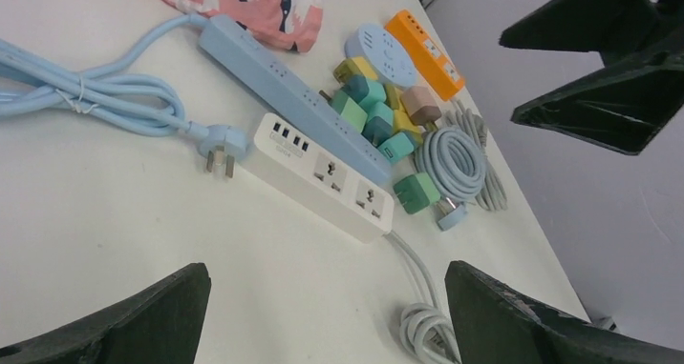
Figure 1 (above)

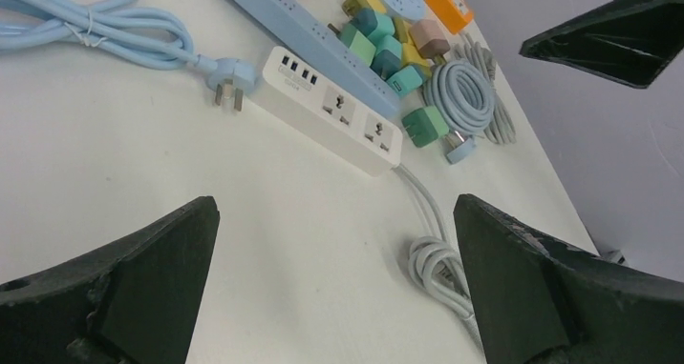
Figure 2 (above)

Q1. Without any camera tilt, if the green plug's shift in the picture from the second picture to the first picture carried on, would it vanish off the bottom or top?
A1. bottom

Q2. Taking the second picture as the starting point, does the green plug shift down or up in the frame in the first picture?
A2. down

